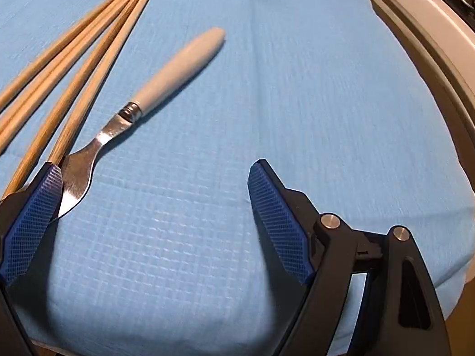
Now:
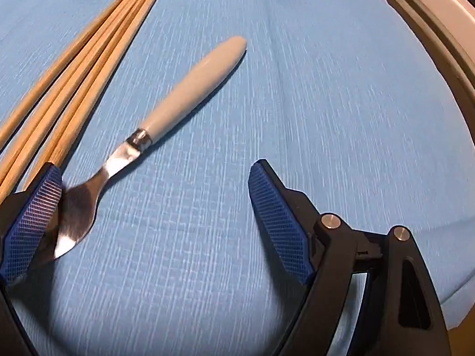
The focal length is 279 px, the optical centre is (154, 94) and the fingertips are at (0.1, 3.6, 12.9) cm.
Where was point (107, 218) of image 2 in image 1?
[100, 182]
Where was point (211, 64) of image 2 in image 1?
[192, 51]
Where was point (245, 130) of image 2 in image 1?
[222, 109]
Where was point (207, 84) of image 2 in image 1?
[189, 67]
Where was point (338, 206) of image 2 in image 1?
[307, 186]
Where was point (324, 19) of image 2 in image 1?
[307, 22]
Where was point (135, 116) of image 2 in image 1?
[122, 93]
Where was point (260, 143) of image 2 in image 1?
[234, 121]
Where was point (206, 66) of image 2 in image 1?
[188, 52]
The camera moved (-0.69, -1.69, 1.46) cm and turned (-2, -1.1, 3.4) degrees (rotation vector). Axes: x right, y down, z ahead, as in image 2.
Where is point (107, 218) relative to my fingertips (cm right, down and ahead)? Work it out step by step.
Same point in image 1: (100, 182)
Lens distortion: too large to triangulate
Estimated depth ≈ 11.0 cm
Right of the camera ≈ -2.0 cm
Down from the camera ≈ 5.4 cm
From the fingertips = (right, down, depth) - fingertips = (-2.0, 5.4, 11.0) - (0.1, 3.6, 12.9) = (-2.1, 1.8, -1.9) cm
If I closed now, would that point be between the fingertips? maybe
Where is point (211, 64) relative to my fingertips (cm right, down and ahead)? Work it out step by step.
Same point in image 1: (192, 51)
Lens distortion: small
Without the rotation = (192, 51) rotated by (2, 1.1, -3.4) degrees = (195, 38)
Parallax in y = 38 - 64 = -26 px
Pixels from centre = 38 - 94 = -56 px
Depth = (focal length × move down - pixels from centre × move ahead) / parallax = (279 × (-1.69) - (-56) × 1.46) / (-26) = (-471.51 - (-81.76)) / (-26) = -389.75 / (-26) = 15.0 cm
Right of the camera = (x - centre x) × depth / focal length = (211 - 154) × 15.0 / 279 = 3.1 cm
Down from the camera = (y - centre y) × depth / focal length = (64 - 94) × 15.0 / 279 = -1.6 cm
From the fingertips = (right, down, depth) - fingertips = (3.1, -1.6, 15.0) - (0.1, 3.6, 12.9) = (3.0, -5.2, 2.1) cm
If I closed now, would that point be between the fingertips? no
